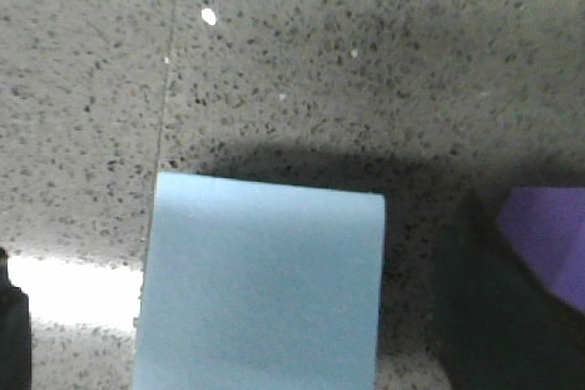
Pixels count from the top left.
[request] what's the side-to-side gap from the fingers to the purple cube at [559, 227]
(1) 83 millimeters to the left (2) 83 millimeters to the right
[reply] 2
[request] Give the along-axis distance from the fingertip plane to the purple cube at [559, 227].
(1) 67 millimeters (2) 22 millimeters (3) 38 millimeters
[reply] 3
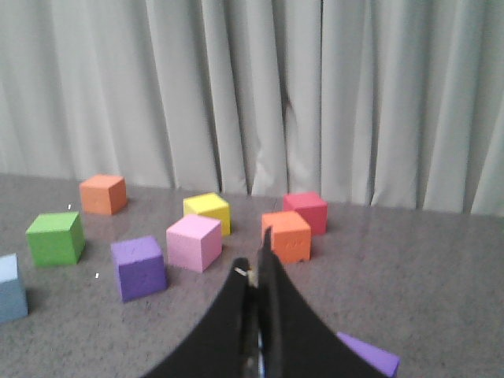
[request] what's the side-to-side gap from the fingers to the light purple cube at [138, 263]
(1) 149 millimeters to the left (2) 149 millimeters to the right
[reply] 1
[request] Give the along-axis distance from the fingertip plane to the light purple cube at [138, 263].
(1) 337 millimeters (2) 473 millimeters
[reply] 1
